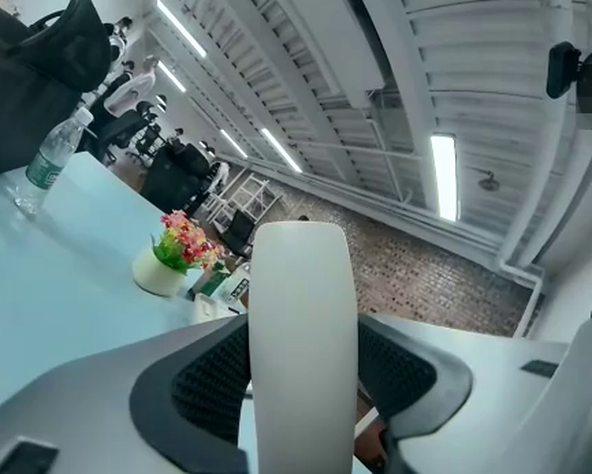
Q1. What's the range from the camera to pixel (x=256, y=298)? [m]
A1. about 0.11m

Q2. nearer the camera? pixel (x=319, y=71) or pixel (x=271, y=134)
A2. pixel (x=319, y=71)

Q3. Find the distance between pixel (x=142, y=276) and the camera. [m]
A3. about 0.41m

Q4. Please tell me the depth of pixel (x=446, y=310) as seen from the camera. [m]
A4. about 2.36m

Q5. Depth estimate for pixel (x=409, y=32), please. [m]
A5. about 1.03m

